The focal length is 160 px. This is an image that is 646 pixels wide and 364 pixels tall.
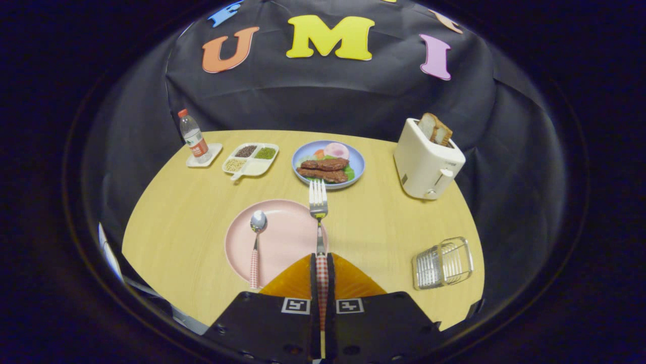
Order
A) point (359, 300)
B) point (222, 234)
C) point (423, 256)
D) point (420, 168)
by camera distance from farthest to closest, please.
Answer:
point (420, 168) > point (222, 234) > point (423, 256) > point (359, 300)

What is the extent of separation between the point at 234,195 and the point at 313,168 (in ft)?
0.741

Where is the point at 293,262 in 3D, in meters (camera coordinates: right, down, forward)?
(-0.063, 0.162, 0.268)

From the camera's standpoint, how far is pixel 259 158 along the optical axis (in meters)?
0.454

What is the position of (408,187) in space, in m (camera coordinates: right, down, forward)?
(0.217, 0.003, 0.396)

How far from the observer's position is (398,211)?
0.377 meters

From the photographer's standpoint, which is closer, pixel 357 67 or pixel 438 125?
pixel 438 125

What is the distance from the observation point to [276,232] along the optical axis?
31.1 centimetres

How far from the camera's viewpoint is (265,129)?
2.312 feet

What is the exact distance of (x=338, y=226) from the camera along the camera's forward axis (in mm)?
340

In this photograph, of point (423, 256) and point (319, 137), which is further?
point (319, 137)

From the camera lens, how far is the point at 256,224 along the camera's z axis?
30.9 cm

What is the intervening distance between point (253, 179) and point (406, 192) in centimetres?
42.9

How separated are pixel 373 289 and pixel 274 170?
43.7 cm

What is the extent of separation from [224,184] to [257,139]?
269 millimetres

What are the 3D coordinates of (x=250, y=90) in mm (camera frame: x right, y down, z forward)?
(-342, -484, 540)

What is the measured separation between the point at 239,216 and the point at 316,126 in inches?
22.39

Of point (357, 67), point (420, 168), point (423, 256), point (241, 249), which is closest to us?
point (423, 256)

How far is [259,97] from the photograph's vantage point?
1.874 ft

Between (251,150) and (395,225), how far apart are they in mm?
493

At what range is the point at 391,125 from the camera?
2.212 feet

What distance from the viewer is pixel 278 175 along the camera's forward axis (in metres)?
0.441
